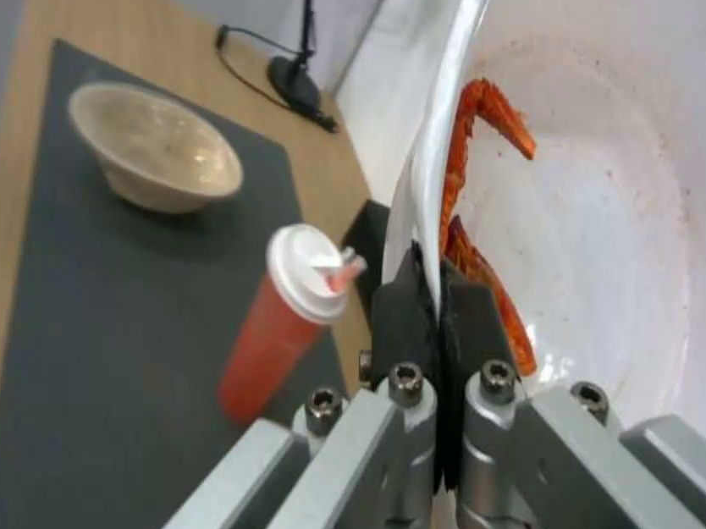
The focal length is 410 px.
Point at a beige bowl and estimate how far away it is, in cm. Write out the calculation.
Pixel: (168, 162)
Endpoints: (120, 194), (180, 105)
Size in the image = √((180 - 120)² + (194 - 105)²) = 107 px
Real size ≈ 14.5 cm
Depth = focal length · real size / size in the image = 410 · 14.5 / 107 = 55.6 cm
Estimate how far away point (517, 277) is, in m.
0.207
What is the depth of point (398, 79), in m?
1.006
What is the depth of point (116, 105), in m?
0.558
